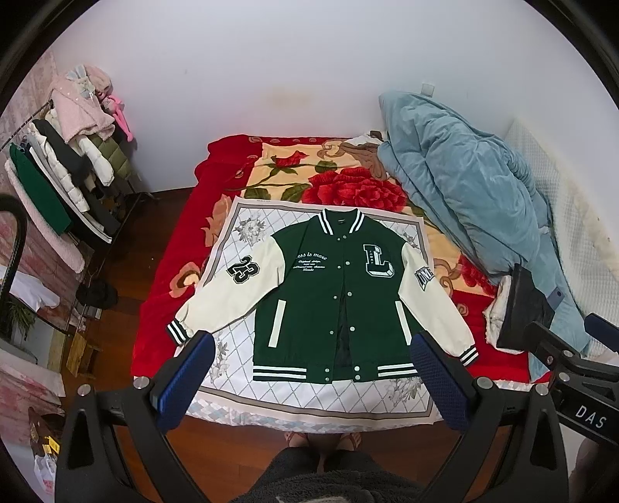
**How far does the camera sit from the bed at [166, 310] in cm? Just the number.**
68.2

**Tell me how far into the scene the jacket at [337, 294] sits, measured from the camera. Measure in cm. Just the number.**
72.7

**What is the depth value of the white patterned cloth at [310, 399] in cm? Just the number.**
55.9

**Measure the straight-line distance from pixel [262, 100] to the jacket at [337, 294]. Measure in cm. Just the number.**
109.6

